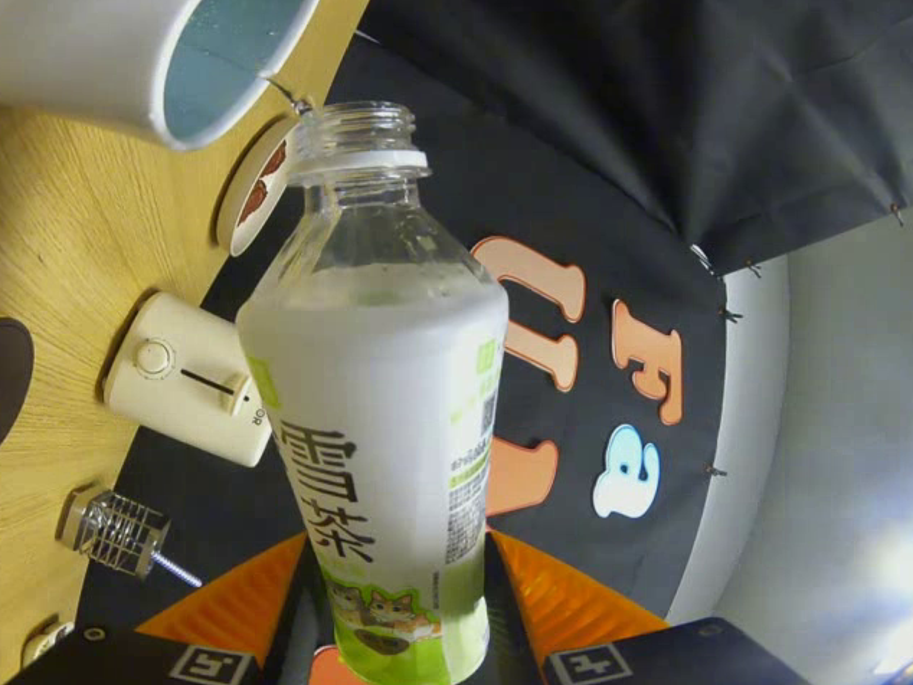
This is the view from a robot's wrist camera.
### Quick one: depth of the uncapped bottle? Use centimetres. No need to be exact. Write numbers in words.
Eight centimetres

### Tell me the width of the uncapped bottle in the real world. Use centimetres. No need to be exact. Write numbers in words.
Five centimetres

